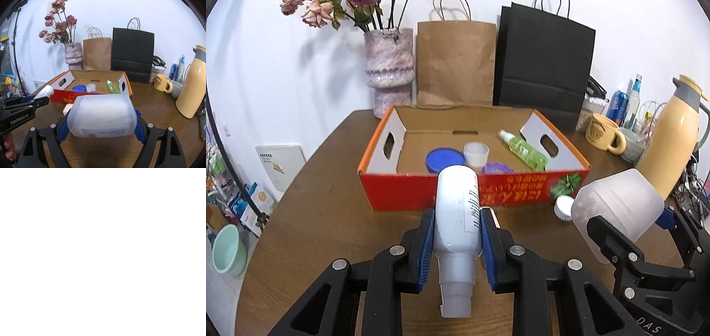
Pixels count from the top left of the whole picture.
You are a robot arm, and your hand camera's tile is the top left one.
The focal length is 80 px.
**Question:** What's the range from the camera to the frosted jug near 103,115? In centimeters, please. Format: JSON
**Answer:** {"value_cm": 8.6}

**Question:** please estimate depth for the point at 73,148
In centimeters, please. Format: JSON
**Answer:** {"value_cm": 14.2}

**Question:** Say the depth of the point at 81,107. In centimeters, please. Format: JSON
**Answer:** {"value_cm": 9.5}

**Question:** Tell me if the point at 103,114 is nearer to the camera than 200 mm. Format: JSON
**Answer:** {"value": true}

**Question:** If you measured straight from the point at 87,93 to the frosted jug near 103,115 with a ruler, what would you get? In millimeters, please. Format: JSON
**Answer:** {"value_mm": 155}

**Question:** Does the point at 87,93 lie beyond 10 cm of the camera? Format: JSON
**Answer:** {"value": true}

